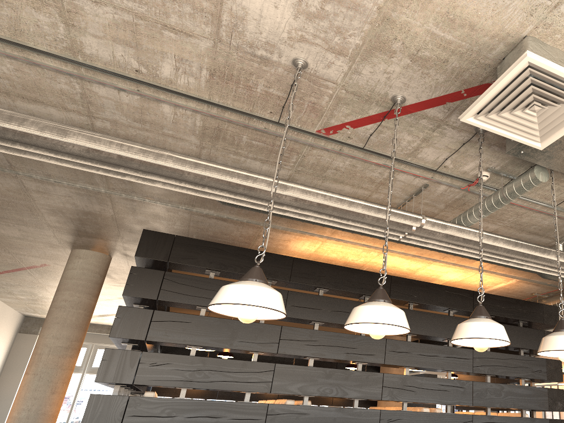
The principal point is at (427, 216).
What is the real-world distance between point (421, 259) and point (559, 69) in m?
4.18

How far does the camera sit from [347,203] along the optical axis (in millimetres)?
3794

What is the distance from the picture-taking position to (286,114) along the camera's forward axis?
3.32m

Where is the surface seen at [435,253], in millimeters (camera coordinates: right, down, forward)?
(114, 489, 5971)

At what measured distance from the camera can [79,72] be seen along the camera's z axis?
9.84 ft

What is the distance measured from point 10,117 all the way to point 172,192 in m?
1.78

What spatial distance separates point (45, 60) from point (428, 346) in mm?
4479

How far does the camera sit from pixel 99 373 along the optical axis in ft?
13.3

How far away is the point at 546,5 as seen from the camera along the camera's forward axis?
7.73 ft

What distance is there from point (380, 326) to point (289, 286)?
10.4ft

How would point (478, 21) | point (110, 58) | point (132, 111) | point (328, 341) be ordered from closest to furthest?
1. point (478, 21)
2. point (110, 58)
3. point (132, 111)
4. point (328, 341)

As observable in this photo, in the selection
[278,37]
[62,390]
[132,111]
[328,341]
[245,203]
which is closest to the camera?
[278,37]

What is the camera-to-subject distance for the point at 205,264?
4.75 metres

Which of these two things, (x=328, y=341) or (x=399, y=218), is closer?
(x=399, y=218)

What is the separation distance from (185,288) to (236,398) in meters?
6.01

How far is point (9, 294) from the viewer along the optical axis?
9.53 metres

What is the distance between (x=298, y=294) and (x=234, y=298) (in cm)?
314

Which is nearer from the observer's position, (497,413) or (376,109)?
(376,109)

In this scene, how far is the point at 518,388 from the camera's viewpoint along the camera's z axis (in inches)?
237

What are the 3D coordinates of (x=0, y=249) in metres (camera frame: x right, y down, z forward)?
(-6.16, 0.48, 6.62)

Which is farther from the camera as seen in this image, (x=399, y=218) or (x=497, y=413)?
(x=497, y=413)

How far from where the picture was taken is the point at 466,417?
5.54 metres

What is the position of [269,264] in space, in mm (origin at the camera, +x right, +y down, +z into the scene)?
(-1739, 536, 5058)
